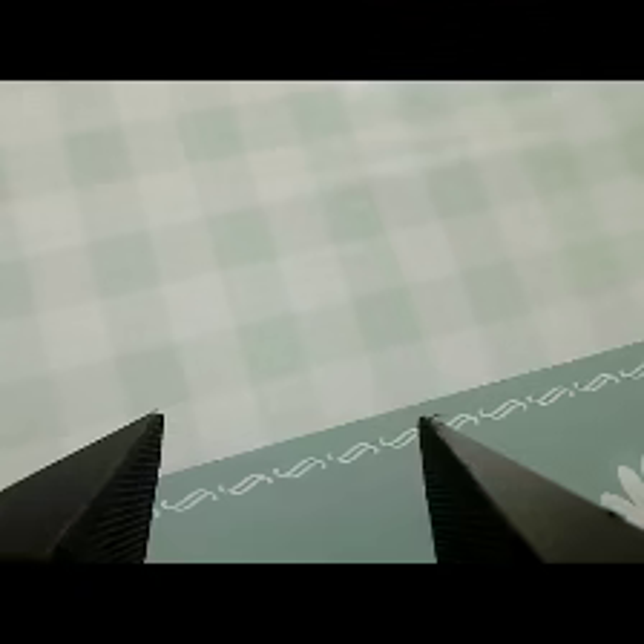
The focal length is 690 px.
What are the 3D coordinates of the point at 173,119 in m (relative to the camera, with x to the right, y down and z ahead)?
(-0.085, -0.145, 0.468)

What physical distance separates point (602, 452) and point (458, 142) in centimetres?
23.3

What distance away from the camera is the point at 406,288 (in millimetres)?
458

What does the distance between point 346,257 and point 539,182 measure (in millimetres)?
153

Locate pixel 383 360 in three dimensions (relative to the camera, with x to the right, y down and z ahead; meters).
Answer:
(0.054, 0.018, 0.444)

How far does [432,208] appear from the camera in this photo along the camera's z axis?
18.68 inches

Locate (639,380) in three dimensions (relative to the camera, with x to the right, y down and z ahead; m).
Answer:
(0.227, 0.032, 0.461)

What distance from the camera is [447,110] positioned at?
0.495 meters

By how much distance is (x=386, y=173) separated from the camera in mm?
477

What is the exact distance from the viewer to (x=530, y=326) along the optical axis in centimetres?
46.2

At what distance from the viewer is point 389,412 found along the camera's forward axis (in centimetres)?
43.6

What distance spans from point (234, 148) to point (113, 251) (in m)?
0.108

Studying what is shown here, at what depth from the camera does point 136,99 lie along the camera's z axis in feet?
1.535

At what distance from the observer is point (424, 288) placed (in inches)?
18.08

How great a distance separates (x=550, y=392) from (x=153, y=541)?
267mm

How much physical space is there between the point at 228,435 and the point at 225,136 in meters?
0.202

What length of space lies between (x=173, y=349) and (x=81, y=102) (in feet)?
0.596

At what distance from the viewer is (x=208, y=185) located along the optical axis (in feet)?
1.505
